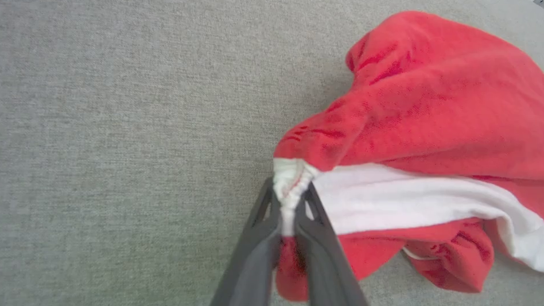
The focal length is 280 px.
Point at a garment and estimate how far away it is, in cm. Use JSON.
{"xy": [455, 100], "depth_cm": 12.7}
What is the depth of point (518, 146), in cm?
13.7
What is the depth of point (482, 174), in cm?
13.8
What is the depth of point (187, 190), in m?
0.13
